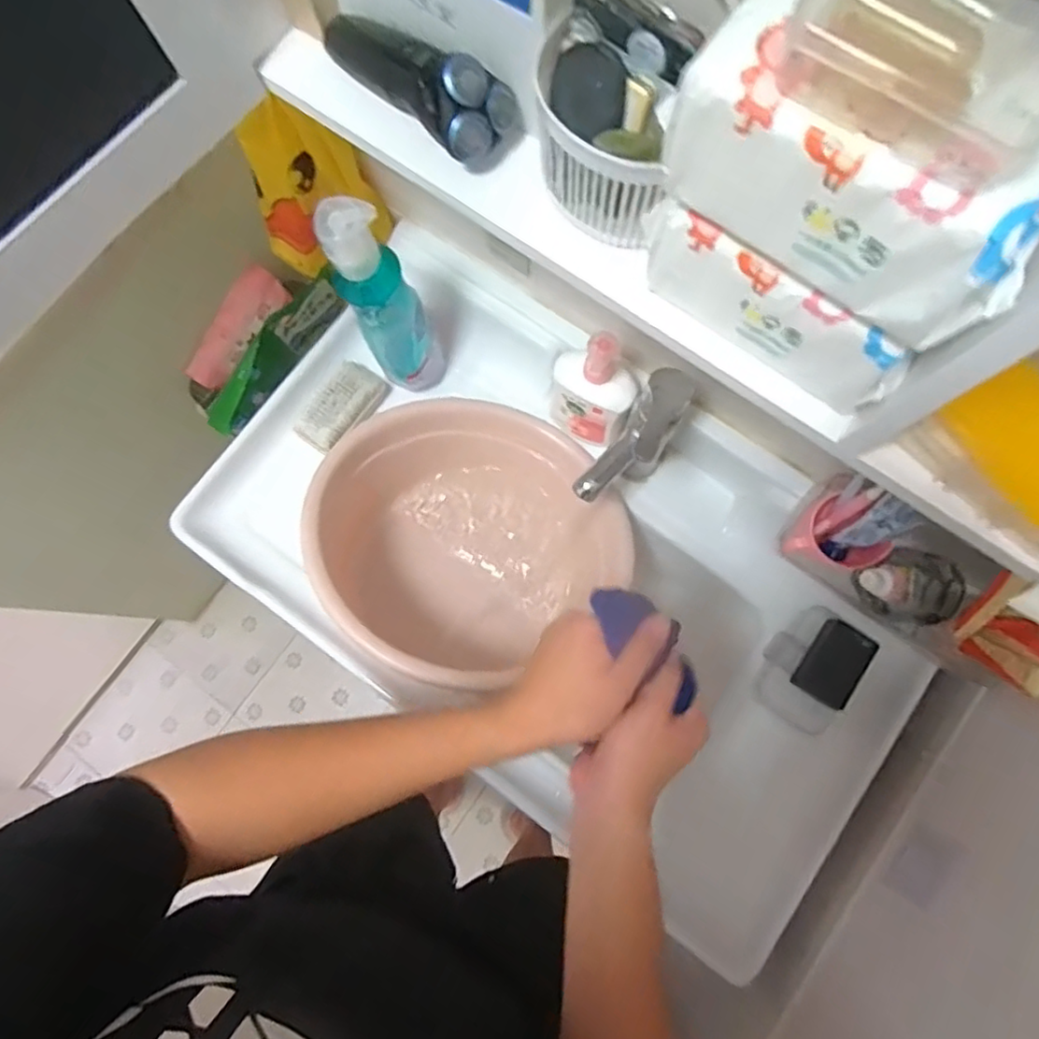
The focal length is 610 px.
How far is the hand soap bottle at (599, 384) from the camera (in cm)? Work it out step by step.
Opposite edges: (598, 332), (598, 450)
True size ≈ 13.0 cm
Size in pixels = 450 - 332 = 118 px
Depth = focal length · true size / size in pixels = 610 · 13.0 / 118 = 67.2 cm
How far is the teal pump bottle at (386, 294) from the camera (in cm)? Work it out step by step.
Opposite edges: (328, 197), (426, 390)
True size ≈ 22.9 cm
Size in pixels = √((426 - 328)² + (390 - 197)²) = 216 px
Depth = focal length · true size / size in pixels = 610 · 22.9 / 216 = 64.7 cm
